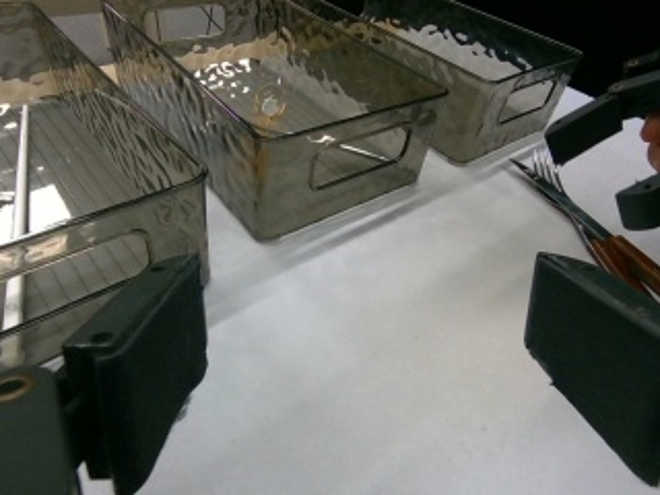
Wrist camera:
Estimate depth: pixel (621, 100). In cm, please. Tell me briefly. Along the camera's viewing axis, pixel (621, 100) is 24.3 centimeters out.
Pixel (467, 256) is how far from the camera? In cm, please. Tell me briefly. The camera depth at pixel (467, 256) is 30.3 centimeters.
Depth to pixel (48, 304), please. In cm, please. Answer in a sentence. In this image, the depth of pixel (48, 304) is roughly 23.1 centimeters.
Of pixel (632, 112) and pixel (122, 194), which sits deeper in the scene? Answer in a sentence. Between pixel (632, 112) and pixel (122, 194), the object deeper in the scene is pixel (122, 194).
What's the camera's distance to pixel (267, 258)? In cm, please. Tell me briefly. Measured from the camera, pixel (267, 258) is 27.9 centimeters away.
